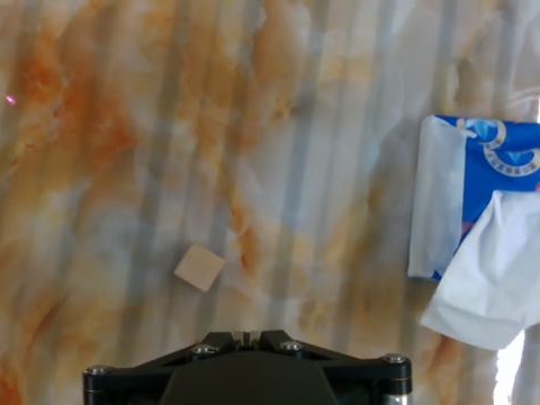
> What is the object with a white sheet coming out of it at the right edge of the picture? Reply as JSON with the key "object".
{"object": "tissue pack"}
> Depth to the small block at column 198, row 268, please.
26.7 cm
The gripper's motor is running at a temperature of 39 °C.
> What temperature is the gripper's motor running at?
The gripper's motor is running at 39 °C.
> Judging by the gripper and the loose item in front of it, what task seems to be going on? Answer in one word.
Grasping
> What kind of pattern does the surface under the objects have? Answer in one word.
Marbled
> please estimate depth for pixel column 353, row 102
30.8 cm
